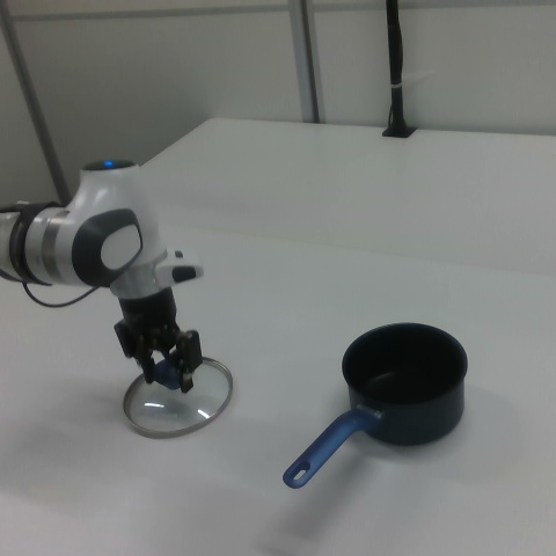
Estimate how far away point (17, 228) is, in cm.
85.7
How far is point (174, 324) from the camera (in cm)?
100.2
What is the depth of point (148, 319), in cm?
97.3
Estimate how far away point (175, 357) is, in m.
1.015
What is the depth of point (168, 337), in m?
0.998
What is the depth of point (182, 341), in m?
0.983
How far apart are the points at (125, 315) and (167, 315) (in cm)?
5.7
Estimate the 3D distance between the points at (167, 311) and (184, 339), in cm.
4.8
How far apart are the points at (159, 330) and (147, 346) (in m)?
0.049
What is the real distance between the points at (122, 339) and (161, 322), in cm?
10.8
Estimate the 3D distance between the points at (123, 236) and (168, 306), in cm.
15.9
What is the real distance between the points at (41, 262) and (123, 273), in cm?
11.8
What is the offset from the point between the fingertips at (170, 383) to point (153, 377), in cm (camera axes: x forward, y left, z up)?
1.4, 2.9, 0.9
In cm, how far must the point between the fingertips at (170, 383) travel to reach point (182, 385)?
4.0
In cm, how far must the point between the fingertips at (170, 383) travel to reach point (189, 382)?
4.9
